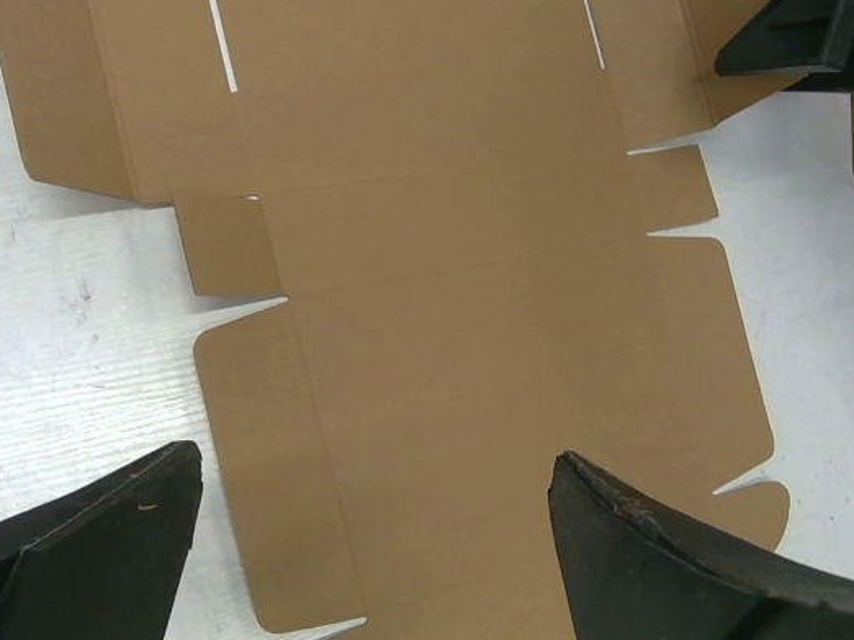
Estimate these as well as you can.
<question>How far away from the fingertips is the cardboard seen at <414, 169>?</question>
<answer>approximately 282 mm</answer>
